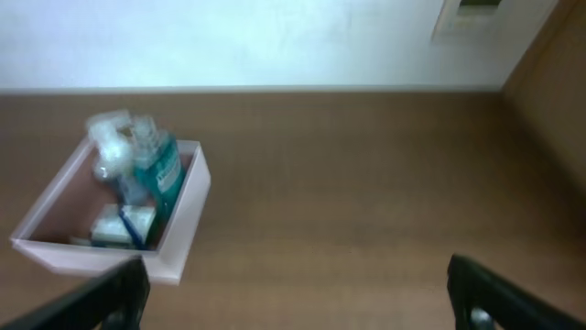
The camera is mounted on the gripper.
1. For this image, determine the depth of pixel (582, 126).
approximately 562 millimetres
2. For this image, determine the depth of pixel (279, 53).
approximately 675 millimetres
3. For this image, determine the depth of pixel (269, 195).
approximately 536 millimetres
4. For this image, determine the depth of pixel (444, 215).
approximately 510 millimetres
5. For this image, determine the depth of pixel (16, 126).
approximately 648 millimetres
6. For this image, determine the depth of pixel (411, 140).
approximately 628 millimetres
